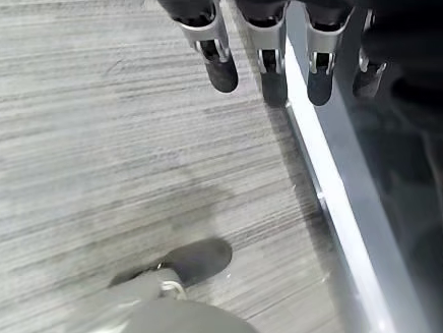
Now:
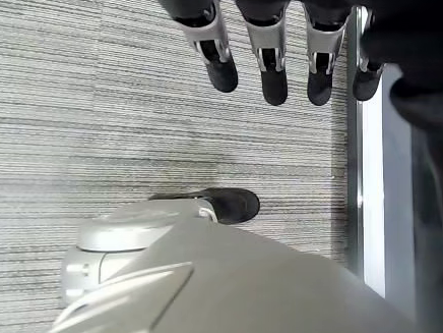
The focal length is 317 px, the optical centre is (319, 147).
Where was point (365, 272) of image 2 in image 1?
[351, 268]
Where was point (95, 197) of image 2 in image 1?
[53, 300]
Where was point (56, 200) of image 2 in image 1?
[14, 318]
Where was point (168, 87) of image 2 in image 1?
[90, 160]
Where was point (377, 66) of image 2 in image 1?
on the gripper
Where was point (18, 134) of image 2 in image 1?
out of view
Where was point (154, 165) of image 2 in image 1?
[105, 244]
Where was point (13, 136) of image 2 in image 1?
out of view
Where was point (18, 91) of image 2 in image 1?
out of view
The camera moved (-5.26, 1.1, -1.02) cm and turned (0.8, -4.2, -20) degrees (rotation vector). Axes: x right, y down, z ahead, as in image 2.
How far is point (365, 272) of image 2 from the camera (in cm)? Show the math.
In image 1: (351, 268)
Lens distortion: small
Without the rotation = (351, 268) rotated by (-0.8, 4.2, 20) degrees = (330, 281)
Shift in x = 330 - 365 = -35 px
Pixels from centre = 330 - 319 = 11 px
Depth = (focal length * move right - pixels from centre * move ahead) / shift = (317 * (-5.26) - 11 * (-1.02)) / (-35) = (-1667.42 - (-11.22)) / (-35) = -1656.2 / (-35) = 47.3 cm
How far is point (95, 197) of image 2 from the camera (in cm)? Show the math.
In image 1: (53, 300)
Lens distortion: small
Without the rotation = (53, 300) rotated by (-0.8, 4.2, 20) degrees = (55, 205)
Shift in x = 55 - 95 = -40 px
Pixels from centre = 55 - 319 = -264 px
Depth = (focal length * move right - pixels from centre * move ahead) / shift = (317 * (-5.26) - (-264) * (-1.02)) / (-40) = (-1667.42 - 269.28) / (-40) = -1936.7 / (-40) = 48.4 cm
